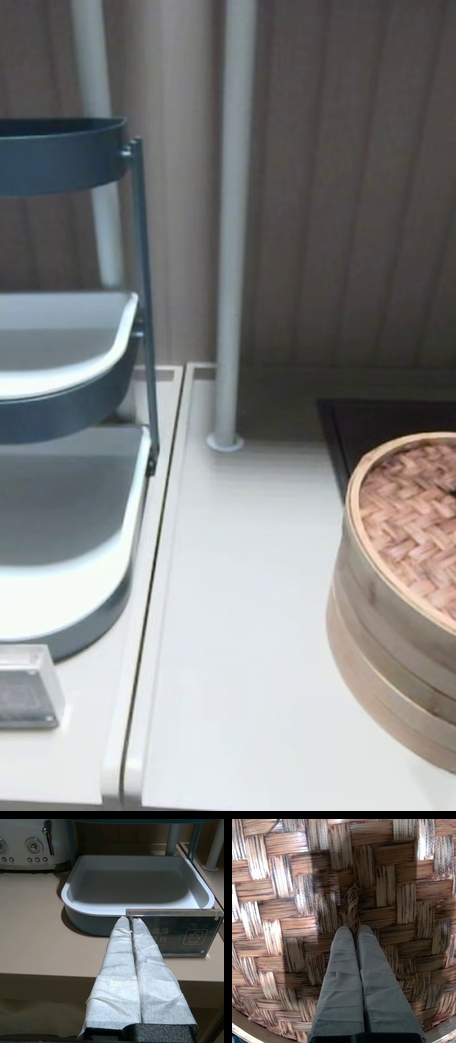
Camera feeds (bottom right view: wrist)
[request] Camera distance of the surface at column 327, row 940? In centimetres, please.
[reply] Depth: 14.9 cm.
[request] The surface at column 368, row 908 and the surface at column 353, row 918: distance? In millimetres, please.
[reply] That's roughly 15 mm.
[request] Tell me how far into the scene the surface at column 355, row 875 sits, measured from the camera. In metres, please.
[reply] Approximately 0.132 m.
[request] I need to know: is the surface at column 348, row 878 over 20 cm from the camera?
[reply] no
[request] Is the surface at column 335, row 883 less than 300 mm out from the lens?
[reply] yes
